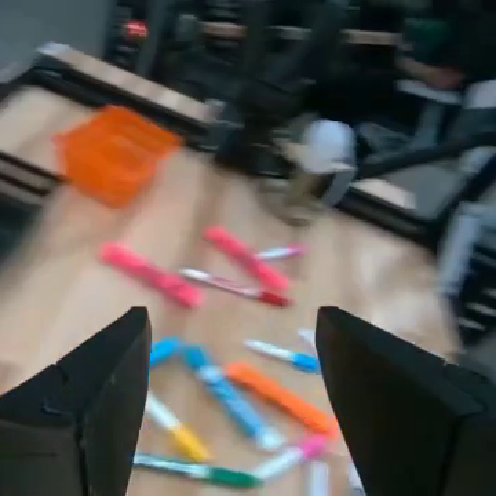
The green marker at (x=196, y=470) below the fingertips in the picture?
Yes.

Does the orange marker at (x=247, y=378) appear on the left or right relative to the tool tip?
Right.

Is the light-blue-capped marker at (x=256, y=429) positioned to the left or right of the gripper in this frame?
Right.

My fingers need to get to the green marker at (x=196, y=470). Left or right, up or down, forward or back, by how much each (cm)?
1.1 cm to the left, 23.6 cm down, 18.5 cm forward.

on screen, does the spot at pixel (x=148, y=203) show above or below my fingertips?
Above.

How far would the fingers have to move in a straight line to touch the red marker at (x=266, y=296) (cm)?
44.3 cm.

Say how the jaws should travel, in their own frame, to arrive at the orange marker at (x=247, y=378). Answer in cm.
3.9 cm to the right, 21.2 cm down, 27.7 cm forward.

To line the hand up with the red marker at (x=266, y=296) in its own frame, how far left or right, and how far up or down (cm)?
7.3 cm to the right, 18.1 cm down.

